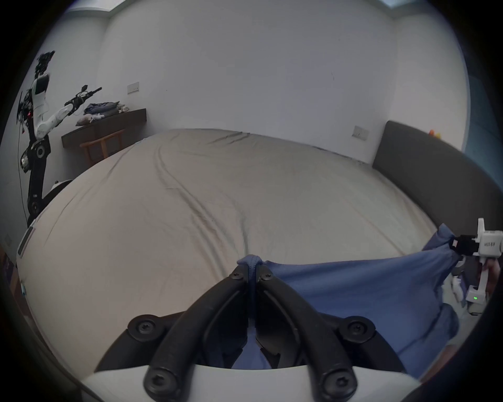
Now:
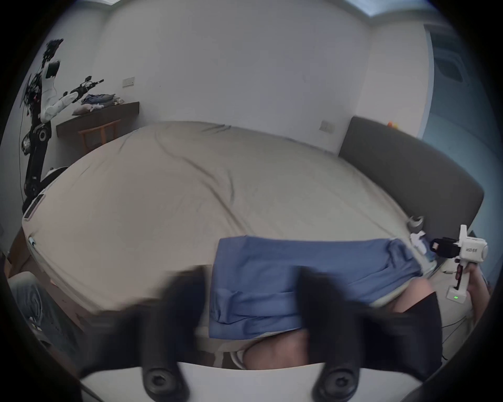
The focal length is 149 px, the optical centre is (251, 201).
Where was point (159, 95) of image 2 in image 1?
[166, 100]
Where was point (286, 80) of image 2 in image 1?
[312, 78]
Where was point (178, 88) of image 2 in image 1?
[186, 92]
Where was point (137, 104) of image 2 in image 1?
[144, 110]
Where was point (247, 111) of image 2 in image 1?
[267, 116]
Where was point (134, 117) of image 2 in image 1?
[141, 125]
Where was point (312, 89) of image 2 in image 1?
[342, 88]
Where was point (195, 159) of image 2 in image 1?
[194, 192]
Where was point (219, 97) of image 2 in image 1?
[233, 100]
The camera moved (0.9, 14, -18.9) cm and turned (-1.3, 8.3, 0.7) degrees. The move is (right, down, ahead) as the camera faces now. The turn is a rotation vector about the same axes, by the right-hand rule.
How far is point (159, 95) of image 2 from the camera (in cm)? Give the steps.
Same point in image 1: (166, 100)
Lens distortion: too large to triangulate
Depth by eye: about 101.9 cm
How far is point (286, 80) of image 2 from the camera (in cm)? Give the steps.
Same point in image 1: (312, 78)
Lens distortion: too large to triangulate
Depth by eye: about 103.9 cm
